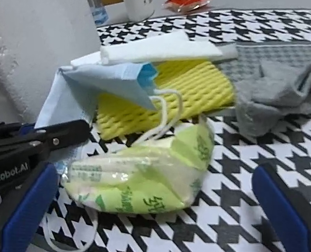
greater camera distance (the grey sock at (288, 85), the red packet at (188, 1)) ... the red packet
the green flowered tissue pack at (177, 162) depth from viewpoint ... 0.118 m
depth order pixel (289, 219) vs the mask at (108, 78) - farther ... the mask at (108, 78)
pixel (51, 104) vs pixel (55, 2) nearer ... pixel (51, 104)
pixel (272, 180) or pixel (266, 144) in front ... pixel (272, 180)
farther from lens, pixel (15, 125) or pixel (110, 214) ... pixel (15, 125)
